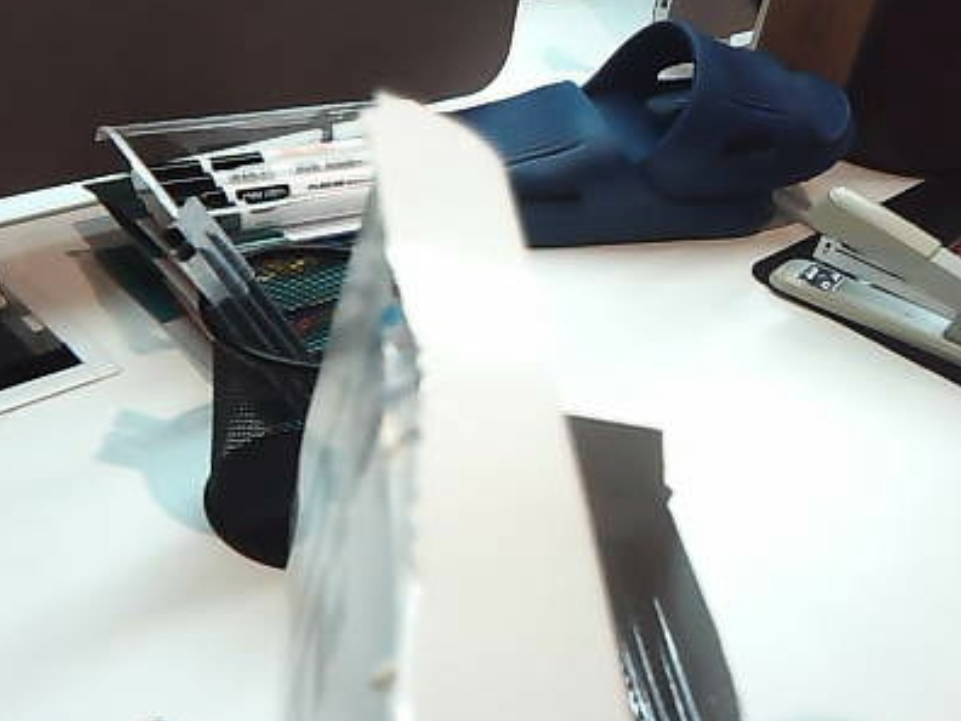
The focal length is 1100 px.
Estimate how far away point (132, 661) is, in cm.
38.4
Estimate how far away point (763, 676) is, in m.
0.415
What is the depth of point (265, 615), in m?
0.409
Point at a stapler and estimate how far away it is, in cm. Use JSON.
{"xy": [882, 273], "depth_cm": 64.7}
